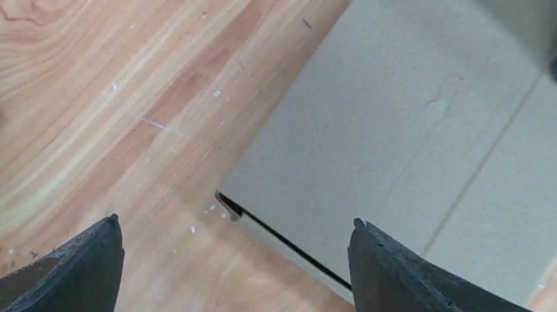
Question: Which side would I find the box at x=427, y=138 on relative to my fingers, left or right? Tell me briefly.
Answer: Right, judging by the image.

Question: How far does the hand need to go straight ahead to be even with the box at x=427, y=138? No need to be exact. Tell me briefly.
Answer: Approx. 7 cm.

